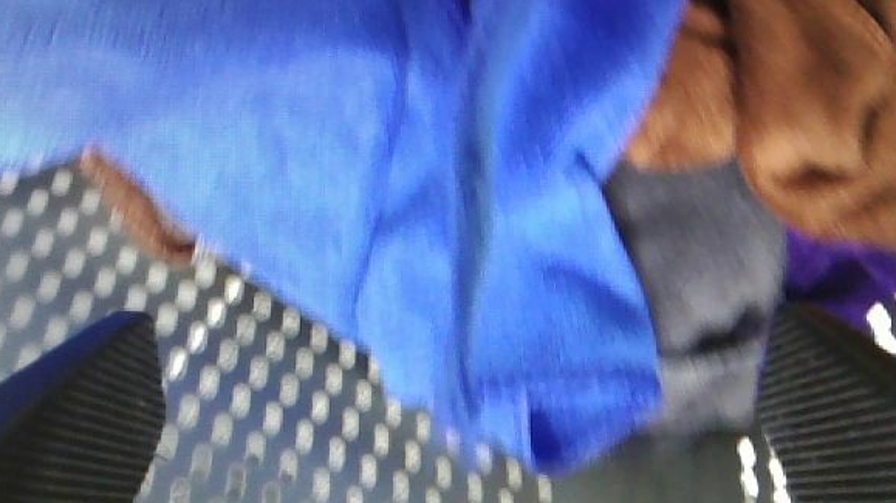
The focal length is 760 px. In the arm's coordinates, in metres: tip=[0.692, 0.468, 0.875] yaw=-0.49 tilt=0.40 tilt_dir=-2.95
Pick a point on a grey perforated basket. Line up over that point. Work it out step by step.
Grey perforated basket: at (280, 446)
Where the gripper would land: (540, 171)
Offset right in the image ≈ -0.060 m
Offset up in the image ≈ -0.093 m
Image right, in the arm's axes = (cos(yaw), sin(yaw)) = (cos(-0.49), sin(-0.49)) = (0.882, -0.471)
Image up, in the arm's axes = (-sin(yaw), cos(yaw)) = (0.471, 0.882)
Move = offset right * image right + offset up * image up = -0.060 * (0.882, -0.471) + (-0.093) * (0.471, 0.882) = (-0.097, -0.054) m
Target = tip + move = (0.692, 0.468) + (-0.097, -0.054) = (0.595, 0.414) m
Length of the move = sqrt((-0.097)^2 + (-0.054)^2) = 0.111 m
Lined up to begin with (within 0.02 m)? 0.111 >= 0.02, so no
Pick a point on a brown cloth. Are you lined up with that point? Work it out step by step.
Brown cloth: at (836, 28)
Where the gripper would land: (540, 171)
Offset right in the image ≈ 0.056 m
Offset up in the image ≈ 0.023 m
Image right, in the arm's axes = (cos(yaw), sin(yaw)) = (cos(-0.49), sin(-0.49)) = (0.882, -0.471)
Image up, in the arm's axes = (-sin(yaw), cos(yaw)) = (0.471, 0.882)
Move = offset right * image right + offset up * image up = 0.056 * (0.882, -0.471) + 0.023 * (0.471, 0.882) = (0.060, -0.006) m
Target = tip + move = (0.692, 0.468) + (0.060, -0.006) = (0.752, 0.462) m
Length of the move = sqrt(0.060^2 + (-0.006)^2) = 0.060 m
Lined up (within 0.02 m)? 0.060 >= 0.02, so no
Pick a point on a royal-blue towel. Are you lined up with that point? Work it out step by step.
Royal-blue towel: at (389, 88)
Where the gripper would land: (540, 171)
Offset right in the image ≈ -0.040 m
Offset up in the image ≈ 0.006 m
Image right, in the arm's axes = (cos(yaw), sin(yaw)) = (cos(-0.49), sin(-0.49)) = (0.882, -0.471)
Image up, in the arm's axes = (-sin(yaw), cos(yaw)) = (0.471, 0.882)
Move = offset right * image right + offset up * image up = -0.040 * (0.882, -0.471) + 0.006 * (0.471, 0.882) = (-0.032, 0.024) m
Target = tip + move = (0.692, 0.468) + (-0.032, 0.024) = (0.660, 0.492) m
Length of the move = sqrt((-0.032)^2 + 0.024^2) = 0.040 m
Lined up (within 0.02 m)? 0.040 >= 0.02, so no
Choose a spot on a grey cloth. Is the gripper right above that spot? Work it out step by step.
Grey cloth: at (704, 274)
Where the gripper would land: (540, 171)
Offset right in the image ≈ 0.041 m
Offset up in the image ≈ -0.038 m
Image right, in the arm's axes = (cos(yaw), sin(yaw)) = (cos(-0.49), sin(-0.49)) = (0.882, -0.471)
Image up, in the arm's axes = (-sin(yaw), cos(yaw)) = (0.471, 0.882)
Move = offset right * image right + offset up * image up = 0.041 * (0.882, -0.471) + (-0.038) * (0.471, 0.882) = (0.018, -0.053) m
Target = tip + move = (0.692, 0.468) + (0.018, -0.053) = (0.710, 0.415) m
Length of the move = sqrt(0.018^2 + (-0.053)^2) = 0.056 m
Lined up (within 0.02 m)? 0.056 >= 0.02, so no
